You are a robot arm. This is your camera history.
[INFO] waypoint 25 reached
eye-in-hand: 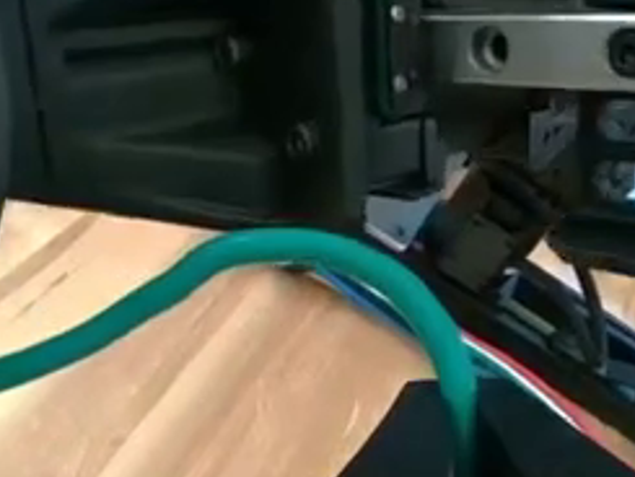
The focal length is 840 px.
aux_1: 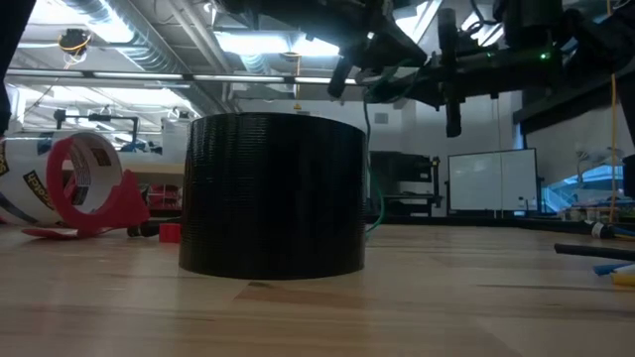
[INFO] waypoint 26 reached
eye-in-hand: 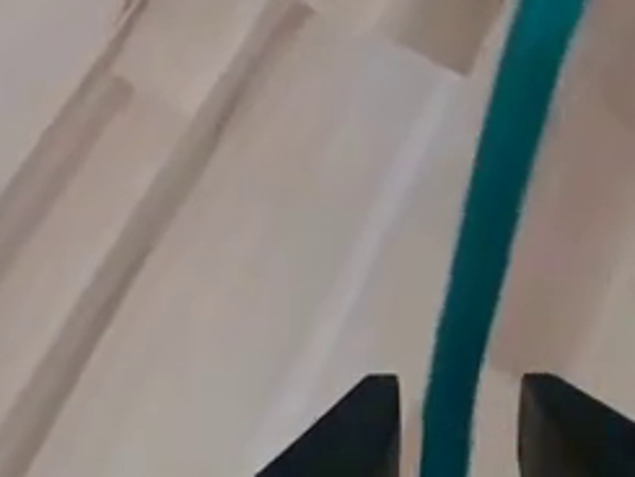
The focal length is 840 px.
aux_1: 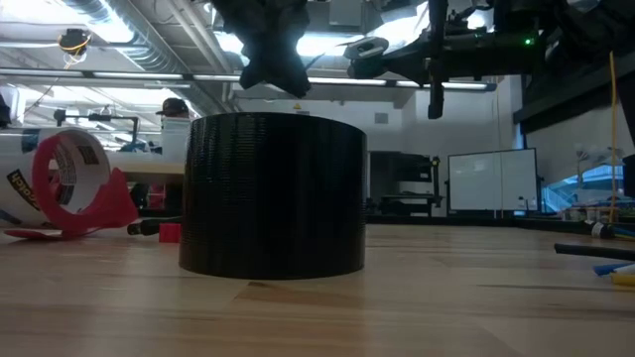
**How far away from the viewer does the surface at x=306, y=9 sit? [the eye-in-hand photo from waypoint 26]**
35.6 cm

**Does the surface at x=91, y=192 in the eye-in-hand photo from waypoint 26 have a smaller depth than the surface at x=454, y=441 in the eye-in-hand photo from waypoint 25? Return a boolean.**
False

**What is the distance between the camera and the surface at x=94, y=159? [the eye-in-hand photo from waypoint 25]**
11.6 cm

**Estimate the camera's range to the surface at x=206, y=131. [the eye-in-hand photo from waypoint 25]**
12.8 cm

